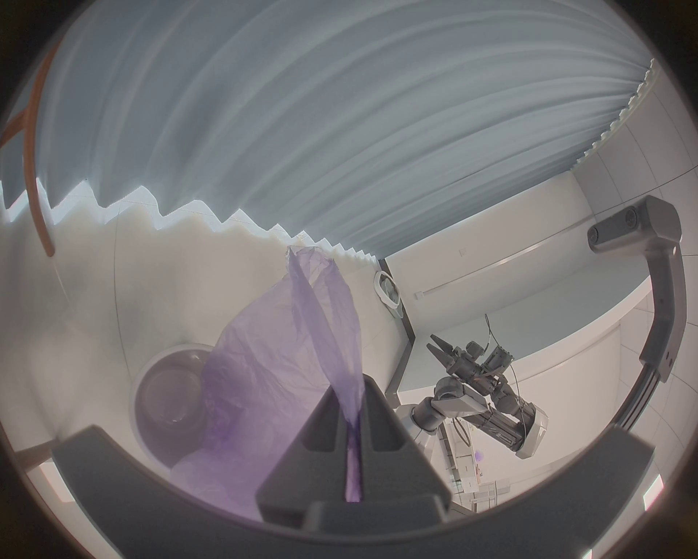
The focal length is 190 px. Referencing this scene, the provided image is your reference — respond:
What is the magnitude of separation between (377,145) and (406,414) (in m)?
0.829

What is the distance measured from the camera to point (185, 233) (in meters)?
0.494

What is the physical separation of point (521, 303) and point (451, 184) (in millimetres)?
1570

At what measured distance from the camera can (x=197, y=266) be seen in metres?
0.506

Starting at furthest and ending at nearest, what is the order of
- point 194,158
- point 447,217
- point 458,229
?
point 458,229
point 447,217
point 194,158

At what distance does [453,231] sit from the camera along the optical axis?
1862 mm

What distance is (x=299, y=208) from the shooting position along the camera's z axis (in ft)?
2.664

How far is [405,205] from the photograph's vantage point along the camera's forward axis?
42.26 inches

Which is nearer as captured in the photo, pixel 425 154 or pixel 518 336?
pixel 425 154

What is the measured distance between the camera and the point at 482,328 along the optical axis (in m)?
1.528

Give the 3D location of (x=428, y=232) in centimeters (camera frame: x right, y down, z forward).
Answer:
(80.5, -48.8, 180.0)

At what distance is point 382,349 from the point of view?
139.4cm

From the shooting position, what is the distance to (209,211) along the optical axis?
0.590 meters

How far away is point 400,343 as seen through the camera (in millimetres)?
1761

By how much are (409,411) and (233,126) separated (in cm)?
85.9

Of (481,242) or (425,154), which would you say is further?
(481,242)

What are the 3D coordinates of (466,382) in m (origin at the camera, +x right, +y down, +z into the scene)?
(0.296, 0.256, 0.391)

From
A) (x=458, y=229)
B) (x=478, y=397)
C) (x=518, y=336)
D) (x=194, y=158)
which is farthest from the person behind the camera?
(x=458, y=229)

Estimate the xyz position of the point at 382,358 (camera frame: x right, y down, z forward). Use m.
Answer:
(0.256, 0.583, 1.339)

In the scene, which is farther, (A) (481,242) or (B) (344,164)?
(A) (481,242)

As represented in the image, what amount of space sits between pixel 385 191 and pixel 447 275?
1422 mm

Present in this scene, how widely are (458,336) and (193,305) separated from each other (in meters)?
1.974

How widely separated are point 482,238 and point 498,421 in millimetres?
1956
